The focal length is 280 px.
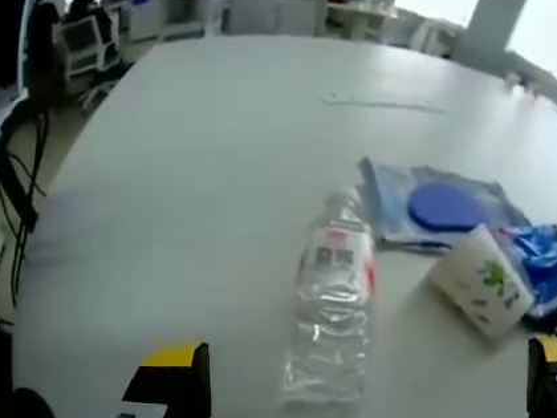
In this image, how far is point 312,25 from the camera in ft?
3.688

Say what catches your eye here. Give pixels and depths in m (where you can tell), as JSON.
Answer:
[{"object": "clear plastic bottle", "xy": [333, 297]}, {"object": "blue disc", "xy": [442, 207], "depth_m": 0.276}, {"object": "thin pale strip", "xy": [383, 102], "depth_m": 0.497}, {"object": "blue packet", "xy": [548, 255]}, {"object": "white table", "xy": [200, 165], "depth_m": 0.332}]

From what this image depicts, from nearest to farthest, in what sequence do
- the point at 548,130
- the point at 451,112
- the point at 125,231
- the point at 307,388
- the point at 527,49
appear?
the point at 307,388 < the point at 125,231 < the point at 451,112 < the point at 548,130 < the point at 527,49

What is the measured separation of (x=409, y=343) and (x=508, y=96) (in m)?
1.161

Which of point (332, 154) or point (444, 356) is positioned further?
point (332, 154)

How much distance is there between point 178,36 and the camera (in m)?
1.960

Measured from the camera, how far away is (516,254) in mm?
185

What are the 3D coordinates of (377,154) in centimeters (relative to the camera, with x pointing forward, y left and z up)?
(36.3, -13.2, 7.6)

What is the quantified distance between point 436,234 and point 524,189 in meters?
0.265

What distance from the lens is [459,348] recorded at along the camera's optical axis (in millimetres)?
176

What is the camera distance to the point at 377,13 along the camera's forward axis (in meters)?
2.469

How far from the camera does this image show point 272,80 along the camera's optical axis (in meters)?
0.533

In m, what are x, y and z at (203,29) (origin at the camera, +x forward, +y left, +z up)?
(1.963, 0.735, 1.459)

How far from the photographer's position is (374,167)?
0.291m

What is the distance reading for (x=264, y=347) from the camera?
18.8cm

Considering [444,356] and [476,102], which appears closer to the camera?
[444,356]

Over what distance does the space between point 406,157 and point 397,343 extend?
26.9cm

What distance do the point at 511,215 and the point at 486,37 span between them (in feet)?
9.932
